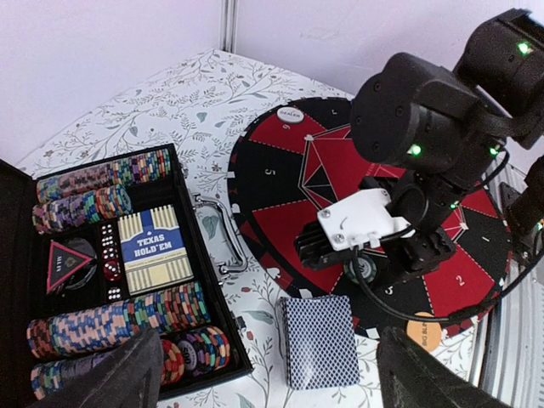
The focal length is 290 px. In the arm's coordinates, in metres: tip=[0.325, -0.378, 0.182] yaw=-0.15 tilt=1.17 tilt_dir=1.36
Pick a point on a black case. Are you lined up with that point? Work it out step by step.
Black case: pixel (25, 302)
Where the gripper would land if lowered vertically: (246, 385)
Error right in the image ≈ -0.219 m
Error up in the image ≈ 0.035 m
Image right, in the arm's axes = (cos(yaw), sin(yaw)) = (cos(-0.15), sin(-0.15)) = (0.989, -0.149)
Image up, in the arm's axes = (-sin(yaw), cos(yaw)) = (0.149, 0.989)
Move = error right × image right + error up × image up = -0.219 × (0.989, -0.149) + 0.035 × (0.149, 0.989) = (-0.211, 0.067) m
Target = tip + move = (0.325, -0.378) + (-0.211, 0.067) = (0.114, -0.311) m
Distance to move = √((-0.211)² + 0.067²) = 0.221 m
Lined up (within 0.02 m)? 0.221 ≥ 0.02, so no
